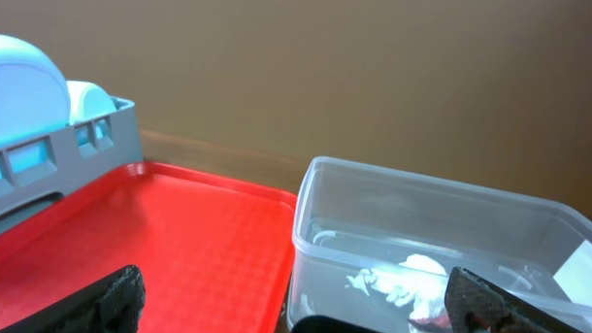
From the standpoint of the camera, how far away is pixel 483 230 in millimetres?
393

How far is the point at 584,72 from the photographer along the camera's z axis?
0.486 meters

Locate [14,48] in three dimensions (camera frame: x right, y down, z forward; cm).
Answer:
(-26.8, -11.3, 29.6)

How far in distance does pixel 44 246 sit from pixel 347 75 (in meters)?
0.491

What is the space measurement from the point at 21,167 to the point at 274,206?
29.9 centimetres

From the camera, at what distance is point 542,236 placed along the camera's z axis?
0.378m

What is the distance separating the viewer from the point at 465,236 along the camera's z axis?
403 mm

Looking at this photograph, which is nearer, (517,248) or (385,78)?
(517,248)

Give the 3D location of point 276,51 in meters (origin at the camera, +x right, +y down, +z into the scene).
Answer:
(-0.035, -0.205, 0.562)

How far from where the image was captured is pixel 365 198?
1.317ft

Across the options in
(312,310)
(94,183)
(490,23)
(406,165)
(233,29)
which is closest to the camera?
(312,310)

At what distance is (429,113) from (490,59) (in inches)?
4.79

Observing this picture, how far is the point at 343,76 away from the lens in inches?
21.99

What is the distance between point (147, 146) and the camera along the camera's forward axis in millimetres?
594

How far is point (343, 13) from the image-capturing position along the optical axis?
1.695 ft

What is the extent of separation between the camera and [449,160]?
1.919ft

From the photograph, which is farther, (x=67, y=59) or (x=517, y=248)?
(x=67, y=59)

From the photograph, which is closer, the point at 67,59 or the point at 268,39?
the point at 268,39

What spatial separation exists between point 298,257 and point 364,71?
0.399m

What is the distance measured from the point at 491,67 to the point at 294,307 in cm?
48.5

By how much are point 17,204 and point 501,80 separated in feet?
2.250

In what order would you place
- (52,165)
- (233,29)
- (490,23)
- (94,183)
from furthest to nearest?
1. (233,29)
2. (490,23)
3. (94,183)
4. (52,165)

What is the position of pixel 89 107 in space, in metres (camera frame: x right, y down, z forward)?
(-0.287, -0.082, 0.434)
